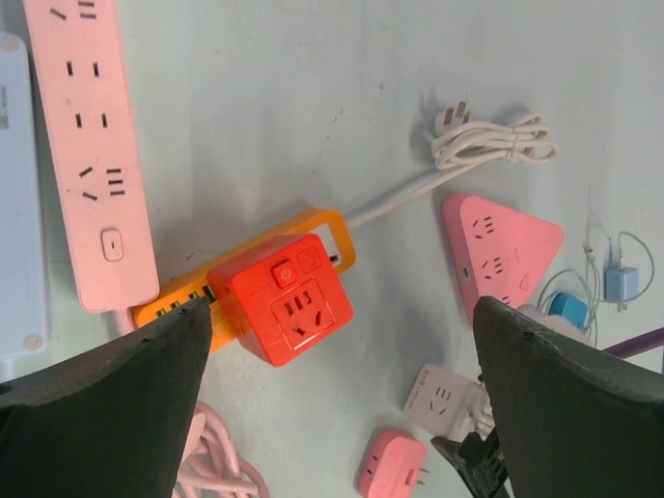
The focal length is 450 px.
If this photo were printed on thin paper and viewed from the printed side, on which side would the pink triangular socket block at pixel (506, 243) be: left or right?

Right.

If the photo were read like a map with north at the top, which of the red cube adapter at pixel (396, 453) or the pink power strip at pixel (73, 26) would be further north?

The pink power strip.

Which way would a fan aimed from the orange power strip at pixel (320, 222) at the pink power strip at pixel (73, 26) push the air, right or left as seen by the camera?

Left.

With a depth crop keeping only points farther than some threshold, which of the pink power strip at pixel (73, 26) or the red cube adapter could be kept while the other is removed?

The red cube adapter.

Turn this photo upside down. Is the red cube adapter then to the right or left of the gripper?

Left.

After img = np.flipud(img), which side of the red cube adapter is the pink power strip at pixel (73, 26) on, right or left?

Left.

